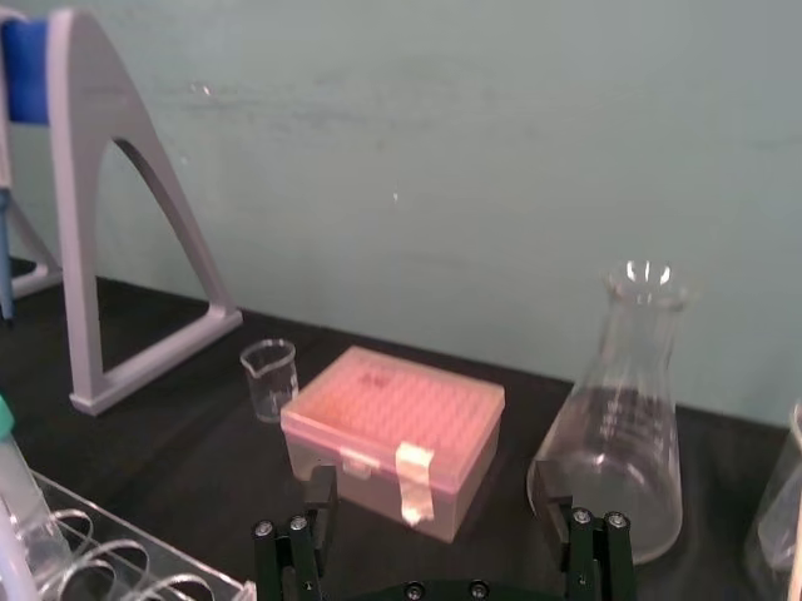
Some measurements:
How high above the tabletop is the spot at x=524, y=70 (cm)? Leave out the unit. 21.5
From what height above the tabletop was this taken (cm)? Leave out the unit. 25.0
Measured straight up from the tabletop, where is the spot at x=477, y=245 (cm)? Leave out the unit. 0.0
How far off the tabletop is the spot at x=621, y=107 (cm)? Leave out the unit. 17.9
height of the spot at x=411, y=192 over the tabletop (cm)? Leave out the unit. 6.2
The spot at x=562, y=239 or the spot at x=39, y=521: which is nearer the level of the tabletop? spot at x=562, y=239
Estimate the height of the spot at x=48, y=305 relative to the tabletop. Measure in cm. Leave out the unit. 0.0
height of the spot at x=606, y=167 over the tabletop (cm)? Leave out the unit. 11.5
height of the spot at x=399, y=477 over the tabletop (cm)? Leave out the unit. 4.3
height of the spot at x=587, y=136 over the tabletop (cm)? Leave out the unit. 14.8
